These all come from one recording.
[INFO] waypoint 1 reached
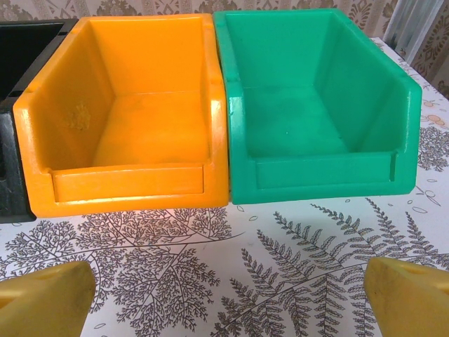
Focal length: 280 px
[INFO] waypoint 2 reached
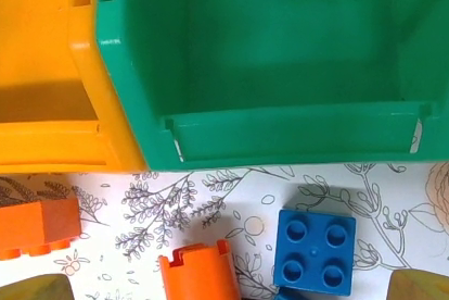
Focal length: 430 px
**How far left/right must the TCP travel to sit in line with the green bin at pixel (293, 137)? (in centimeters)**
2.5 to the right

